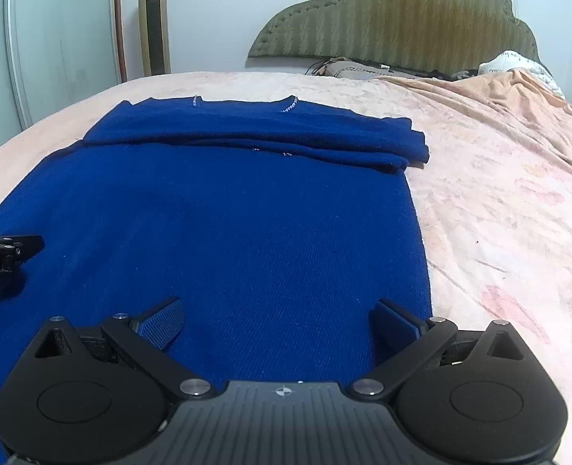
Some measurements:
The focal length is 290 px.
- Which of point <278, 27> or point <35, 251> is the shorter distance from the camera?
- Of point <278, 27> and point <35, 251>, the camera is closer to point <35, 251>.
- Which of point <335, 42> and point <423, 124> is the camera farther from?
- Comparing point <335, 42> with point <423, 124>, the object at greater depth is point <335, 42>.
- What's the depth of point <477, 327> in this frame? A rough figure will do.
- The z-distance from the camera to point <477, 327> is 14 centimeters.
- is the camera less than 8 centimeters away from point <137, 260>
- no
